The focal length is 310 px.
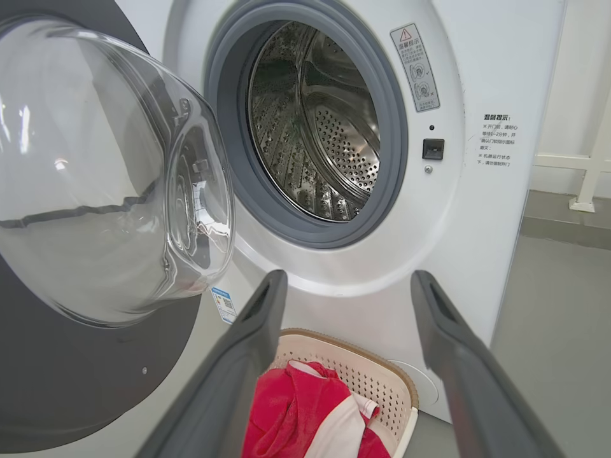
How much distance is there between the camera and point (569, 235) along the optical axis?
2.931 ft

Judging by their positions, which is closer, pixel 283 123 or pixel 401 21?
pixel 401 21

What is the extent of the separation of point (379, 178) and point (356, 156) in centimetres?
41.5

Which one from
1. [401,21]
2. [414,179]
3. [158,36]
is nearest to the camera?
[401,21]

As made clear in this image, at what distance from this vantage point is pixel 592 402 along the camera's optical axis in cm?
48.7

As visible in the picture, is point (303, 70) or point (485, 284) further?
point (303, 70)

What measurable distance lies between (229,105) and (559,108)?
3.376 feet

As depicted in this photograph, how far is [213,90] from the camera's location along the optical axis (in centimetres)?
47.8

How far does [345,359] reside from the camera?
0.521m

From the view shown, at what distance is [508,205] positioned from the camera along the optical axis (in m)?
0.291

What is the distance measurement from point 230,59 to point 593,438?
806 mm

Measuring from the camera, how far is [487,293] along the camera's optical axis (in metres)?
0.343

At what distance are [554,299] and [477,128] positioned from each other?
27.17 inches

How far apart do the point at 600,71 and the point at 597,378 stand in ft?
2.832

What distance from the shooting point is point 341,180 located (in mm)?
815

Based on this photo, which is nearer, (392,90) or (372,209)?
(392,90)

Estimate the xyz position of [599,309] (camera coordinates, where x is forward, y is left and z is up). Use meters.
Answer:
(0.665, -0.700, -0.193)

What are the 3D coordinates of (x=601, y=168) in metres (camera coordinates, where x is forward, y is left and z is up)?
(0.852, -0.904, 0.187)

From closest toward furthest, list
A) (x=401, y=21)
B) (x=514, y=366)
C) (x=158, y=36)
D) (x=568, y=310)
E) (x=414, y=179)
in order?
1. (x=401, y=21)
2. (x=414, y=179)
3. (x=158, y=36)
4. (x=514, y=366)
5. (x=568, y=310)

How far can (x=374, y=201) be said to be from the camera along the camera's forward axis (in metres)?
0.398

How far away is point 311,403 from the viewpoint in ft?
1.480

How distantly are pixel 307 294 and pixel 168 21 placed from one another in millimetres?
457

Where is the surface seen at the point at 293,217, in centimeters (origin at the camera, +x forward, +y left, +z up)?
(56.4, 2.3, 1.9)
